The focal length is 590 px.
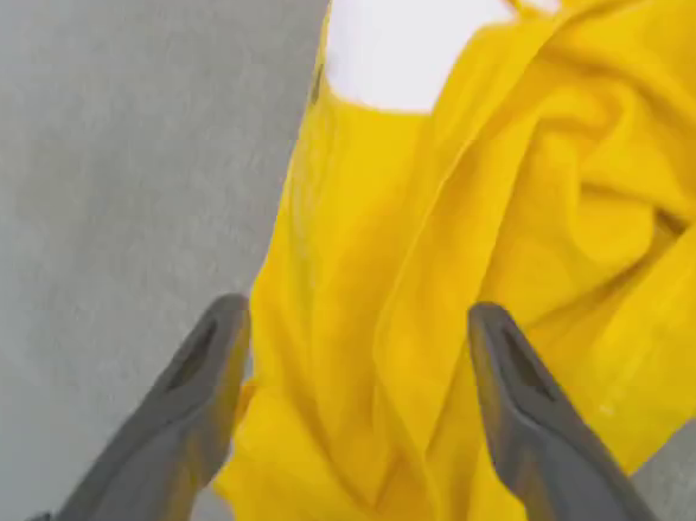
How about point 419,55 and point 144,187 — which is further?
point 144,187

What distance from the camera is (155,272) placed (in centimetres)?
24.2

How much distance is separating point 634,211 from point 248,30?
180 mm

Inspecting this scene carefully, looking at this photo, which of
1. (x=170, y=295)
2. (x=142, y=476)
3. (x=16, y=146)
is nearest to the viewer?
(x=142, y=476)

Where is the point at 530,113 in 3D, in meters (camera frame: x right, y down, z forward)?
(0.048, -0.039, 0.155)

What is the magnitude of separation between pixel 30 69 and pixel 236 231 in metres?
0.195

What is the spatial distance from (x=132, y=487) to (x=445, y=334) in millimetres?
96

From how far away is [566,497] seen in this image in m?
0.072

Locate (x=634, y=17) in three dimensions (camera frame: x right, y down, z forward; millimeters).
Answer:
(78, -66, 158)

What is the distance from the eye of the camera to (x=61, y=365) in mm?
253

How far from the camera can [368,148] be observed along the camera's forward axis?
6.43 inches

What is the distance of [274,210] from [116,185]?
0.091 metres

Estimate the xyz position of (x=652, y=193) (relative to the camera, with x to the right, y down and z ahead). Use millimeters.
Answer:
(80, -18, 155)

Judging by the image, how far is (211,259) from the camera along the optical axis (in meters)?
0.230

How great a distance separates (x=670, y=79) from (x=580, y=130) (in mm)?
27

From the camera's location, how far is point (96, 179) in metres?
0.274

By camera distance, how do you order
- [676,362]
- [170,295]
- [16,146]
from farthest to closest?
1. [16,146]
2. [170,295]
3. [676,362]

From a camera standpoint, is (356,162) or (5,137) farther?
(5,137)

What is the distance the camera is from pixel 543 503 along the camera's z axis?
0.075 metres

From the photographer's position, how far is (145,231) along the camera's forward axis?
0.824ft

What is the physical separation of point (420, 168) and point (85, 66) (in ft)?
0.742

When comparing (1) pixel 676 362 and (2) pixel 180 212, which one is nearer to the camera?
(1) pixel 676 362

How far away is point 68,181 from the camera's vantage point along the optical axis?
0.283 metres
